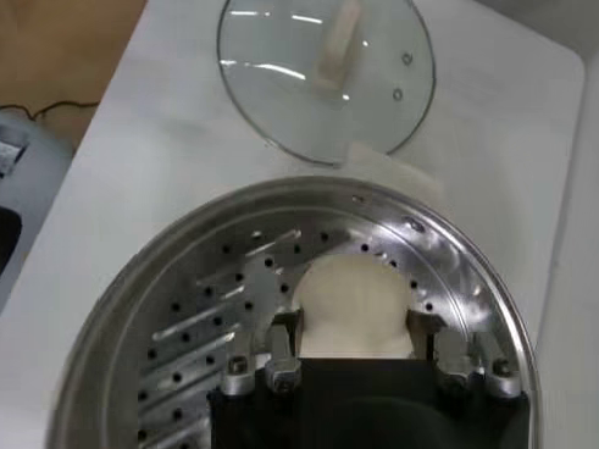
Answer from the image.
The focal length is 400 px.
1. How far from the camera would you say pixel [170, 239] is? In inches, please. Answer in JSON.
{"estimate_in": 9.8}
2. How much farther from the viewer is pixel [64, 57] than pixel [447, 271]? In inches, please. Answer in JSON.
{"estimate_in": 35.9}
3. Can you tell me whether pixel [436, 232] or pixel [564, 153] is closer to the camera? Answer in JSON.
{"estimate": "pixel [436, 232]"}
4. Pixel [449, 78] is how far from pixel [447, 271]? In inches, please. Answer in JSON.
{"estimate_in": 13.7}
